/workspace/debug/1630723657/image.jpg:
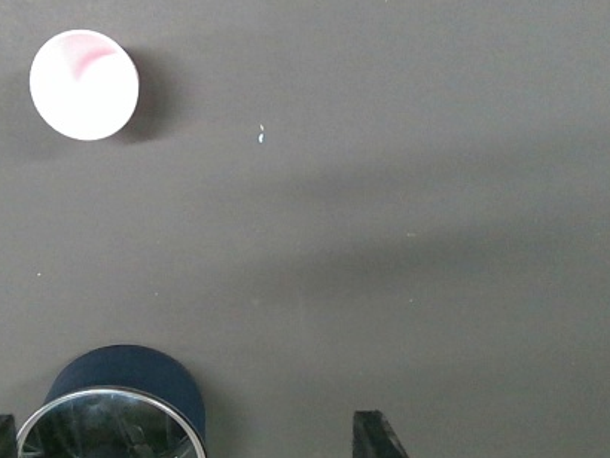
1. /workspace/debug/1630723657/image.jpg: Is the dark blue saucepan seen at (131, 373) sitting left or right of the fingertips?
left
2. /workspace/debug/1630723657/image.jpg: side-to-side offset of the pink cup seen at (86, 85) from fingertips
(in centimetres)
left: 10.0 cm
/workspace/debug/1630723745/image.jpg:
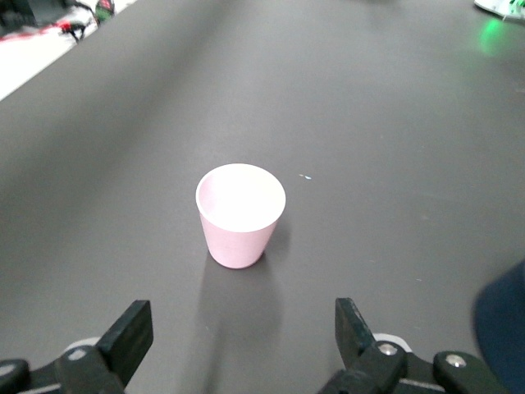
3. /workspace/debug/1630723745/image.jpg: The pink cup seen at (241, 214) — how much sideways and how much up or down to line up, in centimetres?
left: 1.4 cm, then up: 3.4 cm
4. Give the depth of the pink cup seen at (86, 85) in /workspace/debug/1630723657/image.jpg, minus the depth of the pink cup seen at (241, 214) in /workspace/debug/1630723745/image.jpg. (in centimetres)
14.2 cm
